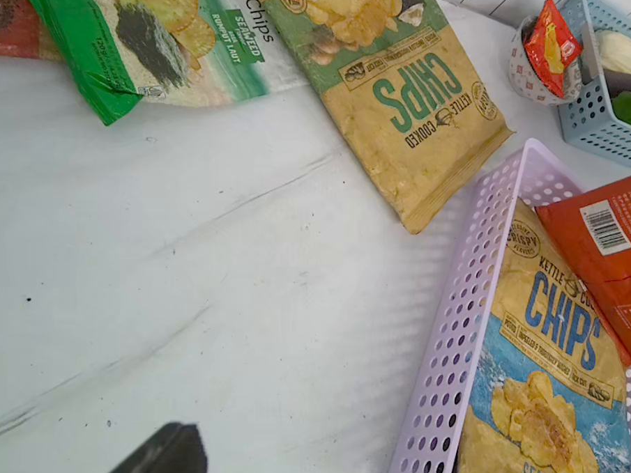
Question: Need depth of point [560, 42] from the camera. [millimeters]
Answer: Point [560, 42] has a depth from the camera of 558 mm.

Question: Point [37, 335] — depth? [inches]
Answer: In this image, the depth of point [37, 335] is roughly 12.1 in.

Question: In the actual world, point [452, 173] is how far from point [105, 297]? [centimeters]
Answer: Measured point to point, point [452, 173] and point [105, 297] are 30.6 cm apart.

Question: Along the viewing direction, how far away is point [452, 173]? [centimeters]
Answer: Point [452, 173] has a depth from the camera of 45.3 cm.

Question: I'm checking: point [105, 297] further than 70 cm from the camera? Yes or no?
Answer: No

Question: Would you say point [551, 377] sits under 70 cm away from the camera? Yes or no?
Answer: Yes

